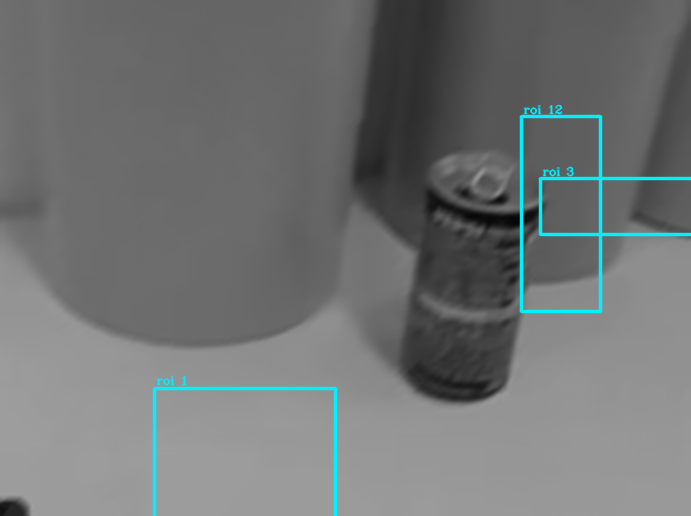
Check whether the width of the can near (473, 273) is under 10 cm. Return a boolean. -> true
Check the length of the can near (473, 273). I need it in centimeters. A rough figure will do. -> 11 cm
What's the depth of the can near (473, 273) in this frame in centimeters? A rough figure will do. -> 47 cm
